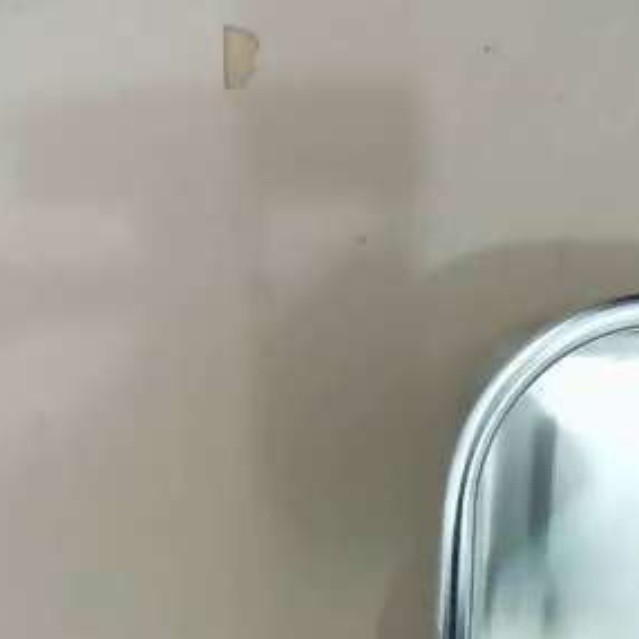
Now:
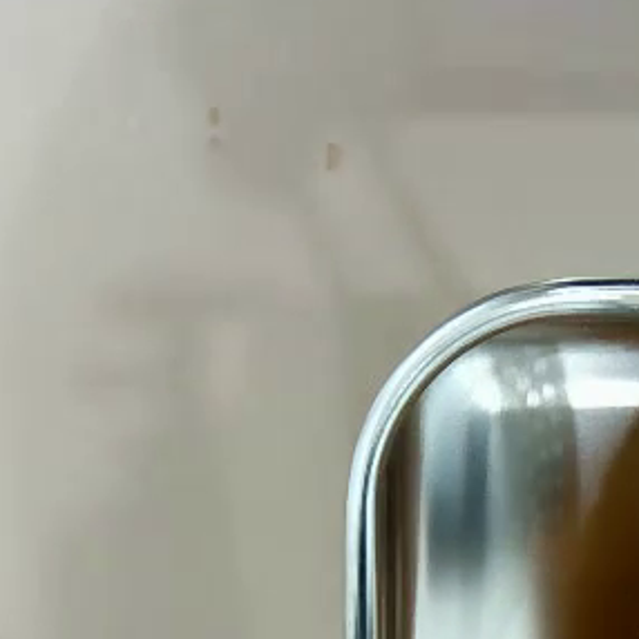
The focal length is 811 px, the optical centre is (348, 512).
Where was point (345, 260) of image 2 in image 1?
[279, 298]
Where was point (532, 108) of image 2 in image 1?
out of view
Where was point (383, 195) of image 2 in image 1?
[360, 137]
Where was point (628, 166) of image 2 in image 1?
out of view
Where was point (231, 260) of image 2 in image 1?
[28, 318]
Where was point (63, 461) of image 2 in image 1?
out of view
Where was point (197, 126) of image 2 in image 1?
out of view
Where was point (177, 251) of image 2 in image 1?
out of view
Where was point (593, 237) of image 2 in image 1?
out of view
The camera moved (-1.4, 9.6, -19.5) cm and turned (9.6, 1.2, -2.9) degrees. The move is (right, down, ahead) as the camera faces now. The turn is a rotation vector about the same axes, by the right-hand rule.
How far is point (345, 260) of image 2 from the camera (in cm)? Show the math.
Match in image 1: (279, 298)
Lens distortion: too large to triangulate
Depth ~ 35.0 cm
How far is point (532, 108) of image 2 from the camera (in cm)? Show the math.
Match in image 1: out of view, so can't triangulate
Depth ~ 33.6 cm
